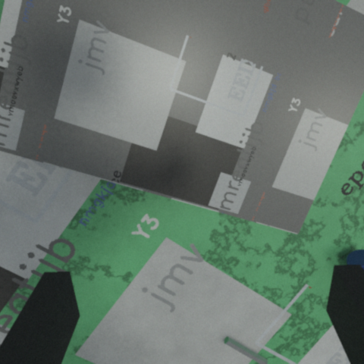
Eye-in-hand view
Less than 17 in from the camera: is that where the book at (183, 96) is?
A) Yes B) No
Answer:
A) Yes
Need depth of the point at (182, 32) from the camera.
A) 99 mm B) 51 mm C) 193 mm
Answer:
C) 193 mm
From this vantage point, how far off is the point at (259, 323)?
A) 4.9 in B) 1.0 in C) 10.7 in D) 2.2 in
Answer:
C) 10.7 in
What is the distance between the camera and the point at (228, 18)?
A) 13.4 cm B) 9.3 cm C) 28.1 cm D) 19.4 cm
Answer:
D) 19.4 cm
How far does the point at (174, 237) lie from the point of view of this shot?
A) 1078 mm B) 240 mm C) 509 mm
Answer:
B) 240 mm
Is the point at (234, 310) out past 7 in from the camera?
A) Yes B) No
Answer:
A) Yes
